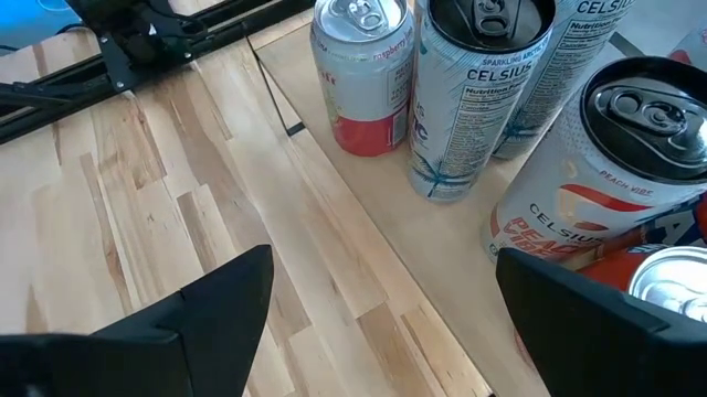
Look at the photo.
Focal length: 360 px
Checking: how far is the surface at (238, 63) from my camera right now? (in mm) 562
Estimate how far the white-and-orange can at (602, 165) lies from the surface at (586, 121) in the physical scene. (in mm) 17
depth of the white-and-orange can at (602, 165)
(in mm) 127
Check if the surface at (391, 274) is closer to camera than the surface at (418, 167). No.
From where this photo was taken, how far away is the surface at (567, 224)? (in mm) 165
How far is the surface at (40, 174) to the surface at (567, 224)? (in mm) 644
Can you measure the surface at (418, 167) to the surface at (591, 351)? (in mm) 193
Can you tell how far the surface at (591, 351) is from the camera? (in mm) 70
